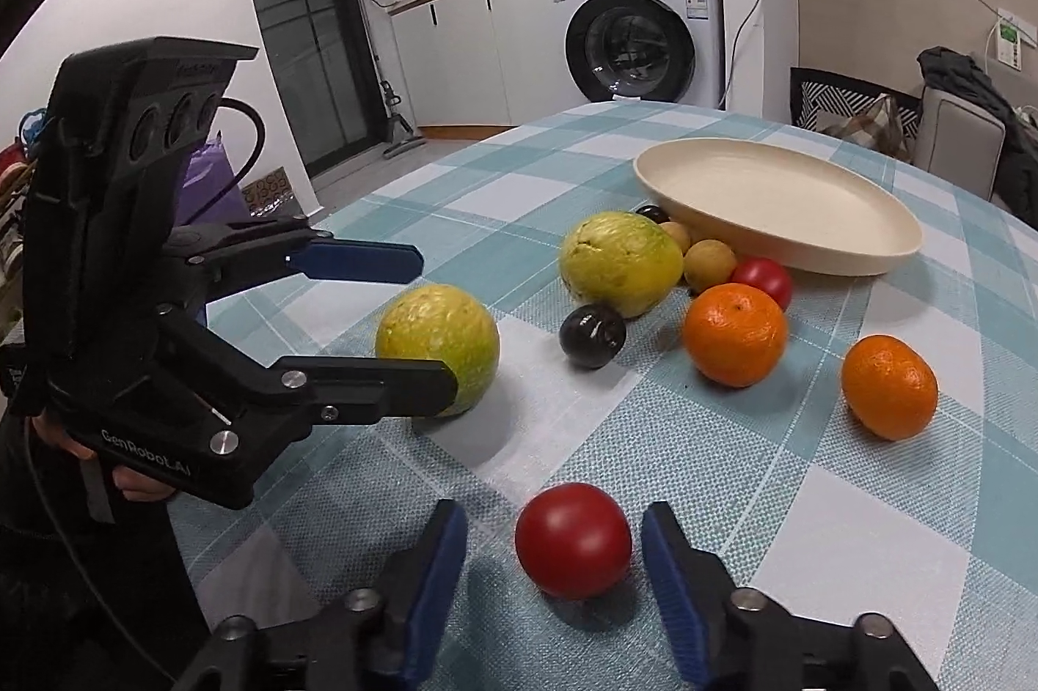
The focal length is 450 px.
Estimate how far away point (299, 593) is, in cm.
13.1
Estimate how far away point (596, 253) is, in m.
0.175
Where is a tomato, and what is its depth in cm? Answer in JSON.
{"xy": [573, 539], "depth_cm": 11.0}
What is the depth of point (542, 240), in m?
0.270
